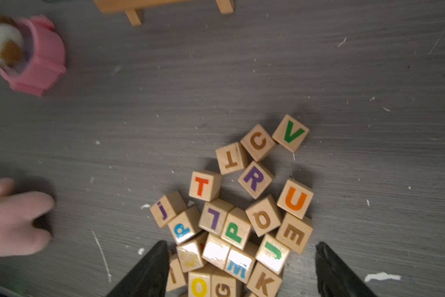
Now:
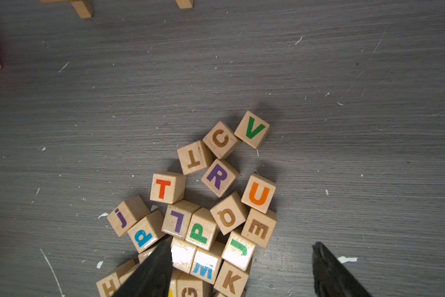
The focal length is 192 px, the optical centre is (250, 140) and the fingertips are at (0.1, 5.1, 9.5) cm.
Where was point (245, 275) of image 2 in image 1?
[278, 279]
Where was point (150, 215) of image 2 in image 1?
[188, 210]
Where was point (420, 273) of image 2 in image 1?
out of view
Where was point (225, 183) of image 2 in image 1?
[261, 186]
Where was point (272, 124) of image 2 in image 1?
[311, 129]
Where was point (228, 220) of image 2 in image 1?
[263, 222]
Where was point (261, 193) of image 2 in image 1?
[297, 199]
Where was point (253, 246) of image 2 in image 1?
[287, 251]
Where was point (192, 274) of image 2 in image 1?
[226, 271]
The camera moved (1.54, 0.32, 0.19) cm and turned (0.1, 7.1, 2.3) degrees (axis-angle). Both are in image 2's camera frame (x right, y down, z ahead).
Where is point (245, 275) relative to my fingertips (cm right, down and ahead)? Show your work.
In image 1: (278, 279)
Lens distortion: small
Without the rotation = (278, 279) rotated by (-0.1, -7.1, -2.3) degrees = (260, 277)
Disparity in x = 260 - 245 = 15 px
Pixels from centre = 260 - 250 = 10 px
Depth = (focal length * move right - pixels from centre * move ahead) / disparity = (192 * 1.54 - 10 * 0.19) / 15 = (295.68 - 1.9) / 15 = 293.78 / 15 = 19.6 cm
Right of the camera ~ -0.5 cm
Down from the camera ~ 12.8 cm
From the fingertips = (right, down, depth) - fingertips = (-0.5, 12.8, 19.6) - (0.1, 5.1, 9.5) = (-0.6, 7.7, 10.1) cm
Between the fingers? no
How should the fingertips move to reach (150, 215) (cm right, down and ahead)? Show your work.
In image 1: (188, 210)
Lens distortion: small
Without the rotation = (188, 210) rotated by (-0.1, -7.1, -2.3) degrees = (164, 217)
Disparity in x = 164 - 150 = 14 px
Pixels from centre = 164 - 250 = -86 px
Depth = (focal length * move right - pixels from centre * move ahead) / disparity = (192 * 1.54 - (-86) * 0.19) / 14 = (295.68 - (-16.34)) / 14 = 312.02 / 14 = 22.3 cm
Right of the camera ~ -11.5 cm
Down from the camera ~ 8.0 cm
From the fingertips = (right, down, depth) - fingertips = (-11.5, 8.0, 22.3) - (0.1, 5.1, 9.5) = (-11.6, 2.9, 12.8) cm
Between the fingers? no
